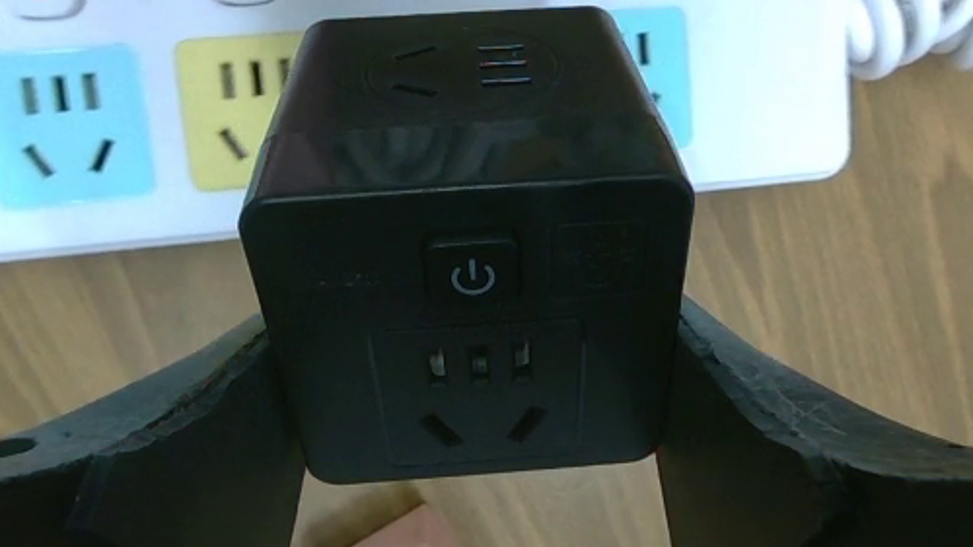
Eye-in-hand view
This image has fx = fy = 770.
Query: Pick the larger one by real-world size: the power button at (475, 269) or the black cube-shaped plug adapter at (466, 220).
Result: The black cube-shaped plug adapter.
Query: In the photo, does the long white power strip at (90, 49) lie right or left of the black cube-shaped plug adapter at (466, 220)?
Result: Left.
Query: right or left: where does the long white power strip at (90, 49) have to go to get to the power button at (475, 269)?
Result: Right.
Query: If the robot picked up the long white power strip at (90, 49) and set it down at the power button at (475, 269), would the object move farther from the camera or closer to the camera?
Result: Closer.
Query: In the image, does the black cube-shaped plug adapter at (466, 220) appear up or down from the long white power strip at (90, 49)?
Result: Down.
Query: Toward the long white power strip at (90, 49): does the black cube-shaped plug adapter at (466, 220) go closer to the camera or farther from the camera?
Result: Farther.
